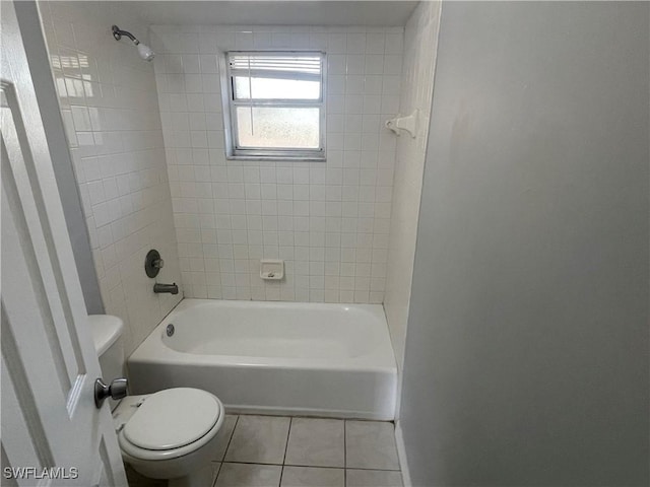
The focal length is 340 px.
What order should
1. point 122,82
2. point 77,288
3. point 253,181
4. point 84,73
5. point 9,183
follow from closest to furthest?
point 9,183 < point 77,288 < point 84,73 < point 122,82 < point 253,181

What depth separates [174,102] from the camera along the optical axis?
203cm

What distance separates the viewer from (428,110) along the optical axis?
1.28 metres

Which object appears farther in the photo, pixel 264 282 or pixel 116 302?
pixel 264 282

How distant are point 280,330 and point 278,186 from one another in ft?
3.25

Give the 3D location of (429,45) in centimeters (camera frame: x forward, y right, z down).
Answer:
(131, 40, -76)

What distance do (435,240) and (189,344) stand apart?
1818mm

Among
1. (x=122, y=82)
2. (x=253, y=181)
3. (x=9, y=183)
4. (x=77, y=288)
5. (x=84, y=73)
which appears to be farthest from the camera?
(x=253, y=181)

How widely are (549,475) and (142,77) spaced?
2.24m

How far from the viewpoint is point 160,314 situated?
2109mm

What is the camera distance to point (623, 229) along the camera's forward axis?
39 cm

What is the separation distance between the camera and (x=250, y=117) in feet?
7.11

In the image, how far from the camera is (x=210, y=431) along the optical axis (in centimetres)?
128

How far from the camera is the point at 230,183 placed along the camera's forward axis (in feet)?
7.14

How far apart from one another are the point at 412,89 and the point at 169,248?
170 centimetres

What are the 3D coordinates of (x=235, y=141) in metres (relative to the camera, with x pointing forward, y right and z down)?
(2.19, -0.57, -0.65)

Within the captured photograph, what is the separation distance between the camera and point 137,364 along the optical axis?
1.78 metres

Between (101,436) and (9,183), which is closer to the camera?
(9,183)

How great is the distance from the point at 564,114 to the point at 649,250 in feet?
0.80

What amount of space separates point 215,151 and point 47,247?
1639 mm

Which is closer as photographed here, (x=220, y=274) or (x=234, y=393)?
(x=234, y=393)

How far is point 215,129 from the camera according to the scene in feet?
6.80

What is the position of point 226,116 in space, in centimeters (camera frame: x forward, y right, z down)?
(209, -60, -78)
